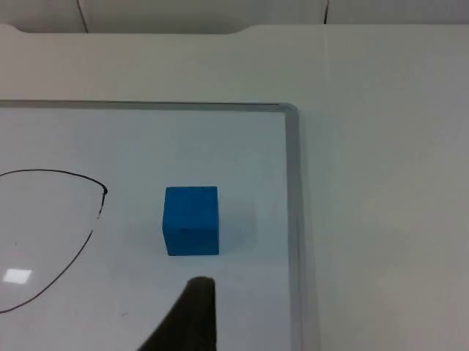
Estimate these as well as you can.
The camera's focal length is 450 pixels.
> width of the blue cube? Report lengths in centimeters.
4.9 cm.
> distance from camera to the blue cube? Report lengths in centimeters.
40.4 cm.
